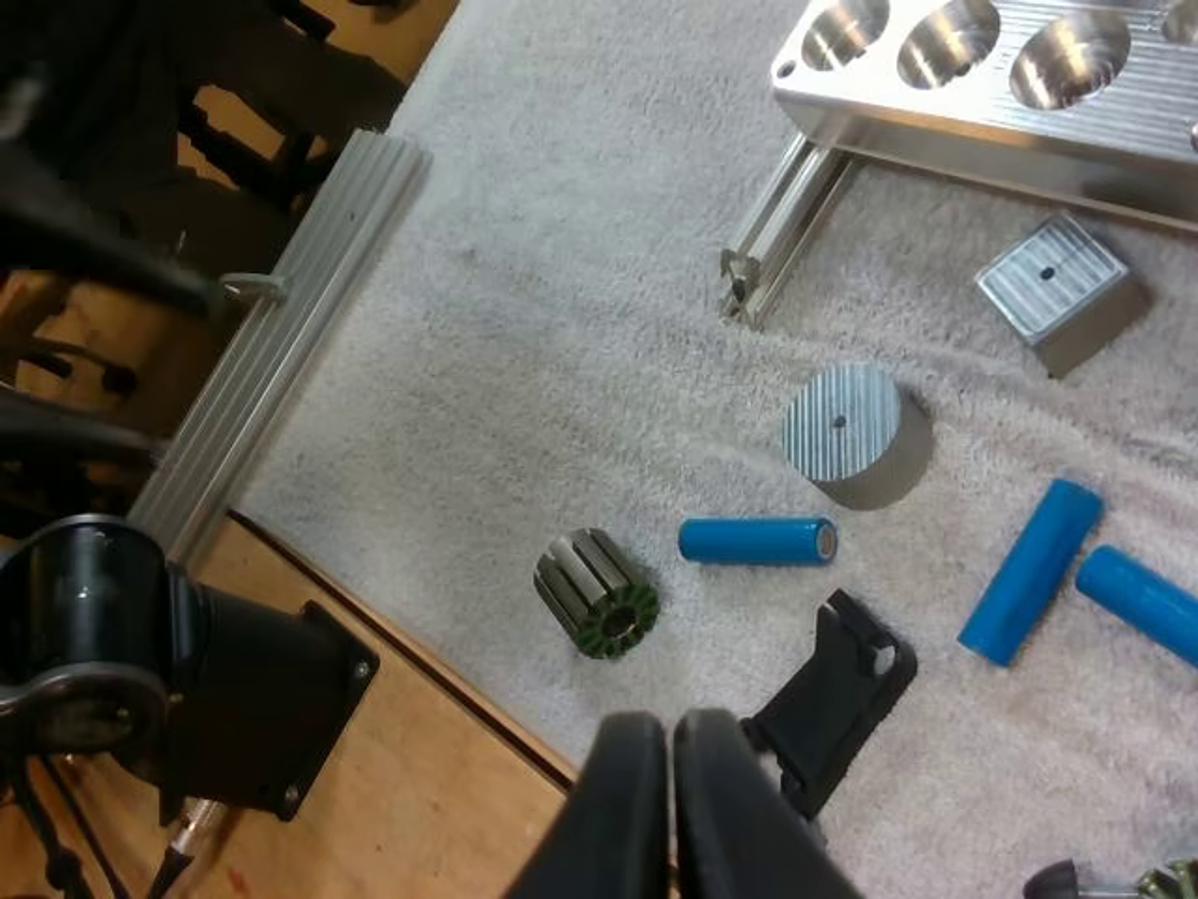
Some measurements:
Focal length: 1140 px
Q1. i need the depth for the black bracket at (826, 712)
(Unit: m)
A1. Somewhere near 0.405 m.

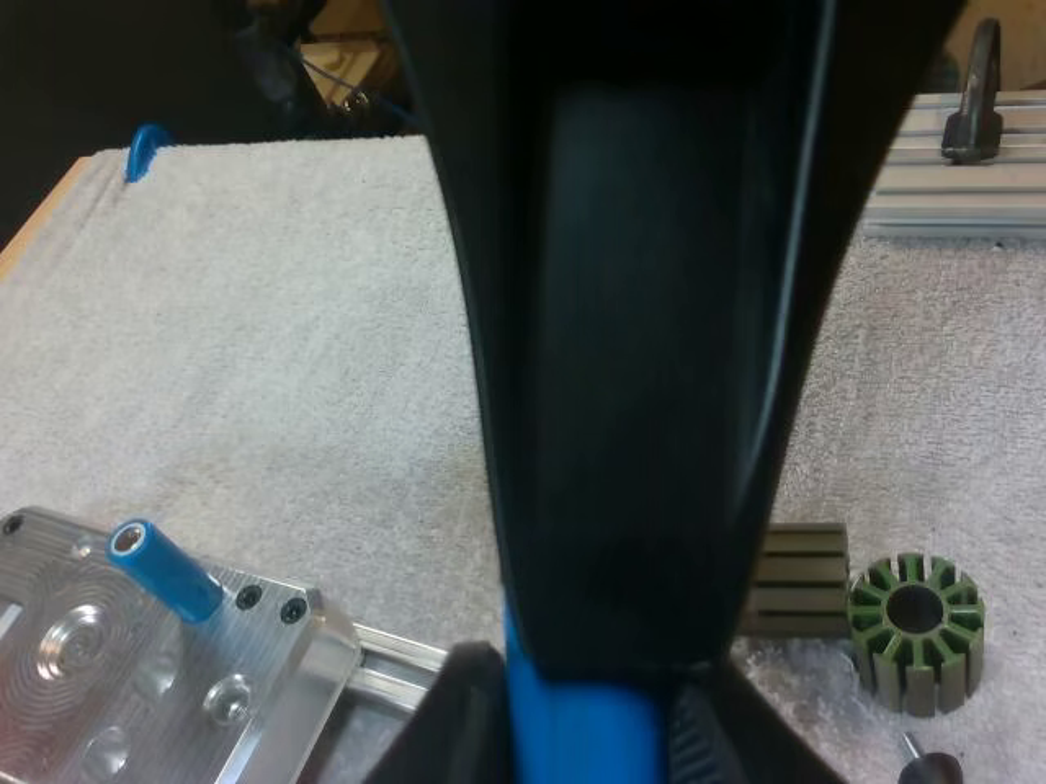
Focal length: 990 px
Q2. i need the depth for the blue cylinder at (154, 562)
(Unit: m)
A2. Somewhere near 0.350 m.

